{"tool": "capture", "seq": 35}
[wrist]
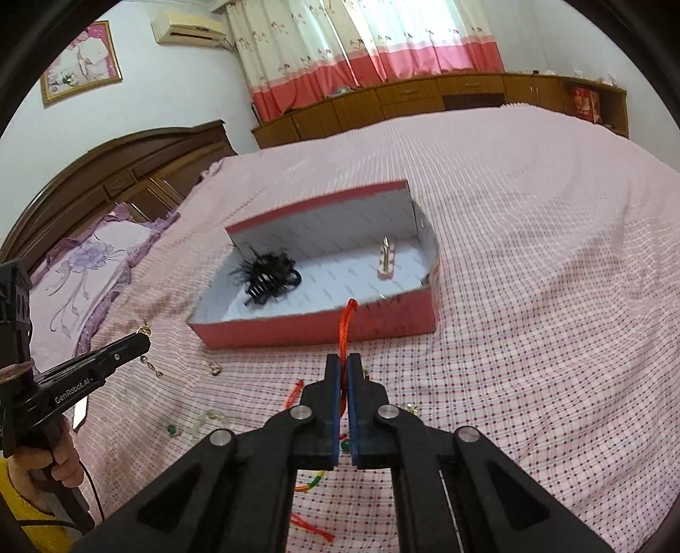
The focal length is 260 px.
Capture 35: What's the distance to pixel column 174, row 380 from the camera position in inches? 10 inches.
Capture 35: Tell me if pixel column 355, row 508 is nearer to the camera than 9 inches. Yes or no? Yes.
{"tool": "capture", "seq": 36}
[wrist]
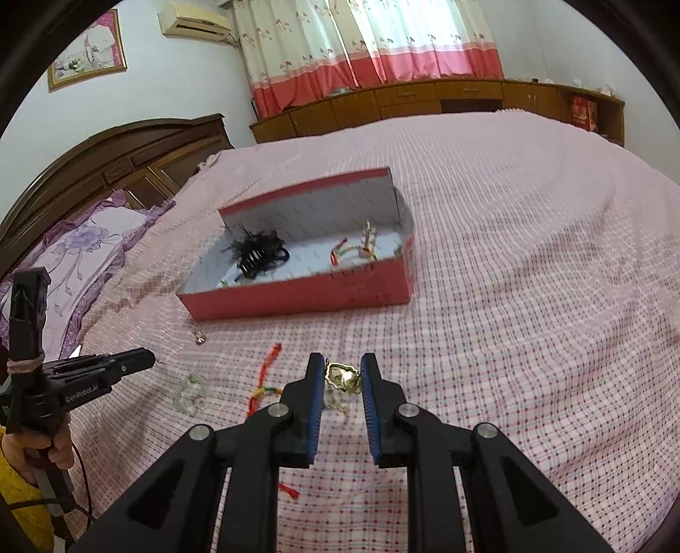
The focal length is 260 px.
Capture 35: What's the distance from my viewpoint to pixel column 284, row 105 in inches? 71 inches.
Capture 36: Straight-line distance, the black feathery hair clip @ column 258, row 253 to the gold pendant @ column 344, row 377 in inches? 10 inches.
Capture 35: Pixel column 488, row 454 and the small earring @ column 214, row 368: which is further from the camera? The small earring @ column 214, row 368.
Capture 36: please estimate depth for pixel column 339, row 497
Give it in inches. 5 inches.
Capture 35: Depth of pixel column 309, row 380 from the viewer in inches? 8 inches.
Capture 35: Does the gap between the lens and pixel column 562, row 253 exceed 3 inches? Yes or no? Yes.
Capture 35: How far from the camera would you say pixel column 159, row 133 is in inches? 37 inches.
